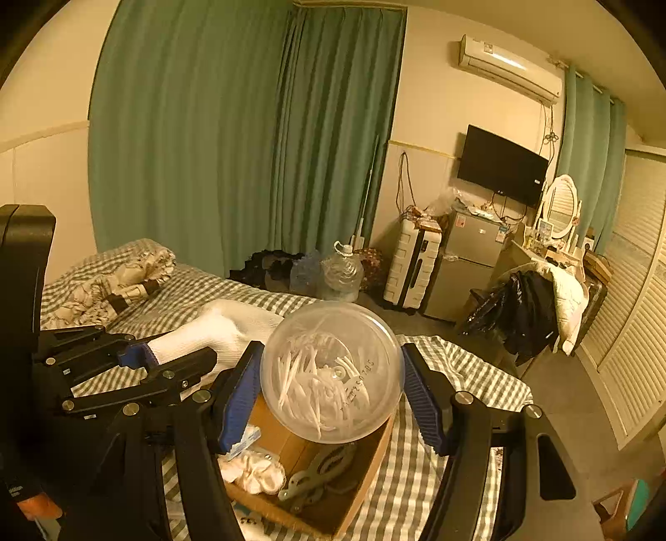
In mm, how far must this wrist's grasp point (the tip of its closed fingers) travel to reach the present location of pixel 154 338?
119

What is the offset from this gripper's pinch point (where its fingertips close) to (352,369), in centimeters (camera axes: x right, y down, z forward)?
(0.6, -0.4, -4.1)

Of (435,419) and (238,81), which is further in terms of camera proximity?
(238,81)

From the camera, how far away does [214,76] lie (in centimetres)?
94.7

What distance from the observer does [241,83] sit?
1179mm

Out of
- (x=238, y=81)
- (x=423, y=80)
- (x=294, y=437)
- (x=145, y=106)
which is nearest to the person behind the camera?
(x=294, y=437)

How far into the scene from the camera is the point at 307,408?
0.09 meters

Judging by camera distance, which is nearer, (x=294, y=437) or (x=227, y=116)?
(x=294, y=437)

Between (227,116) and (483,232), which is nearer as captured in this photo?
(227,116)

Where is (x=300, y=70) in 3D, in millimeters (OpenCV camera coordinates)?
(-263, -1694, 1570)

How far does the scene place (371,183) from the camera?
190.1 cm

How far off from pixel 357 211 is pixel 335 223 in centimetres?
20.7

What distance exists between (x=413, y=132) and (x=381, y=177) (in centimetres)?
44.3

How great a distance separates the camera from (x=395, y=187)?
1819mm

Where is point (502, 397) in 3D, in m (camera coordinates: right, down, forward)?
(0.319, 0.223, 0.368)

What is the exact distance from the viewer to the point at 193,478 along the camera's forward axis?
36 millimetres

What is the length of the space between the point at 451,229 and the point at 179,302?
4.898 ft

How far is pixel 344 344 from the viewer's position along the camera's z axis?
90 millimetres

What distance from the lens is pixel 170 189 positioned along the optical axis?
100.8cm

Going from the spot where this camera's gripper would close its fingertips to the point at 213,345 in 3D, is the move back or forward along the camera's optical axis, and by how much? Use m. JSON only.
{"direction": "forward", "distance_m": 0.029}

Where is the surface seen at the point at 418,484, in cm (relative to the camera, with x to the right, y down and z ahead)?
(10.2, 24.6, 22.2)

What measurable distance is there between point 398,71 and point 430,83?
25.4cm

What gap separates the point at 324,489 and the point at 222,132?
63.67 inches

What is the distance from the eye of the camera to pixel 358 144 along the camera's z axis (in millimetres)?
1786

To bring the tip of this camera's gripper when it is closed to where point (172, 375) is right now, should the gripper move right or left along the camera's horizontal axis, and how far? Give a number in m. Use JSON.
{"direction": "left", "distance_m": 0.079}

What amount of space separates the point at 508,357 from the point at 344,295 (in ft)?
3.50

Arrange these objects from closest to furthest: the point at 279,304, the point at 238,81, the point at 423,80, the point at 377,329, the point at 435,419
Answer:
1. the point at 435,419
2. the point at 377,329
3. the point at 279,304
4. the point at 238,81
5. the point at 423,80
